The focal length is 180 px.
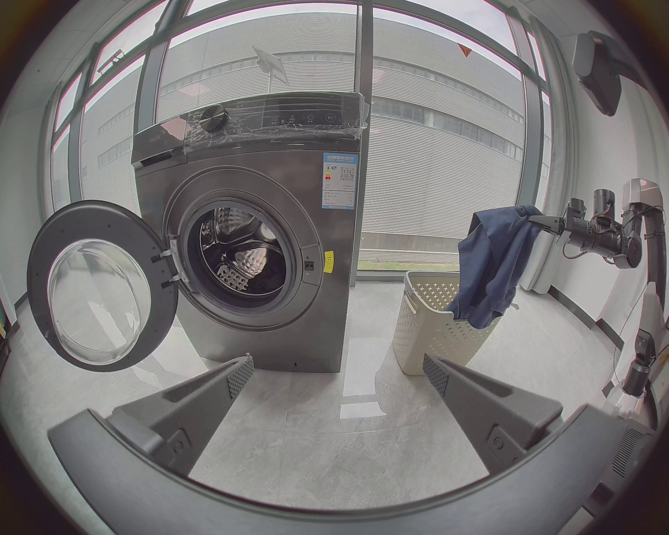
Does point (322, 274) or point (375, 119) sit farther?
point (375, 119)

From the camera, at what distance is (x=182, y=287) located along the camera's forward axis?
0.452m

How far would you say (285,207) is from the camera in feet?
1.186

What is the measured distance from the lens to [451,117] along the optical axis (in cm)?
83.6

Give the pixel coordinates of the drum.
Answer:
(241, 255)

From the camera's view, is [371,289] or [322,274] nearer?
[322,274]

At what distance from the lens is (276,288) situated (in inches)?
21.46

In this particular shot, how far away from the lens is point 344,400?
54.2cm

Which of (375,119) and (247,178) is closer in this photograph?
(247,178)

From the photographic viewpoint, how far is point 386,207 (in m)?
1.120

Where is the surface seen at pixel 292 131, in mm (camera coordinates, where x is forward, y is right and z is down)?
(281, -78, -249)

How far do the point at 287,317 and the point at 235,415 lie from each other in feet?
1.322

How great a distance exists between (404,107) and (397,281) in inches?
45.81

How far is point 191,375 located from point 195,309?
330mm

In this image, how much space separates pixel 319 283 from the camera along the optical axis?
442 mm

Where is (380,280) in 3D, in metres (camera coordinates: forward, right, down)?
(1.275, 0.329, 0.102)

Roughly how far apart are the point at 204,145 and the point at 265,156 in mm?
143

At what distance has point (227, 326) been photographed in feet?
1.652
